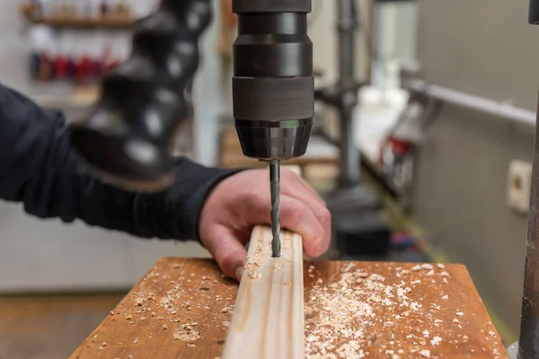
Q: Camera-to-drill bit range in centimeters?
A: Somewhere near 53.7cm.
